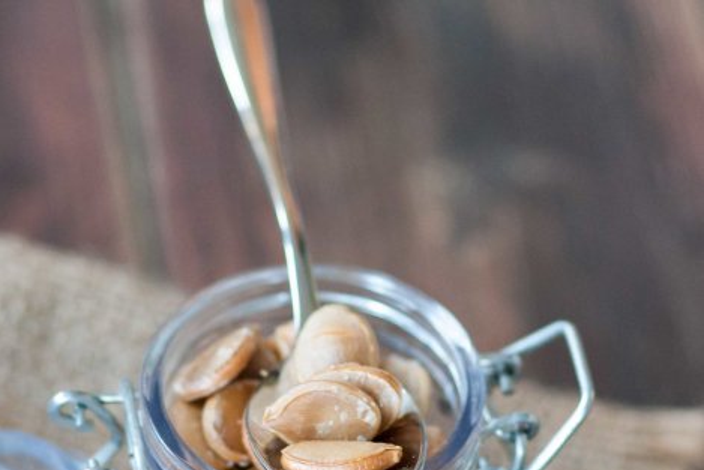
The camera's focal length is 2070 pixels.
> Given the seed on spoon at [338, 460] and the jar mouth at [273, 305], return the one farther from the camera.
the jar mouth
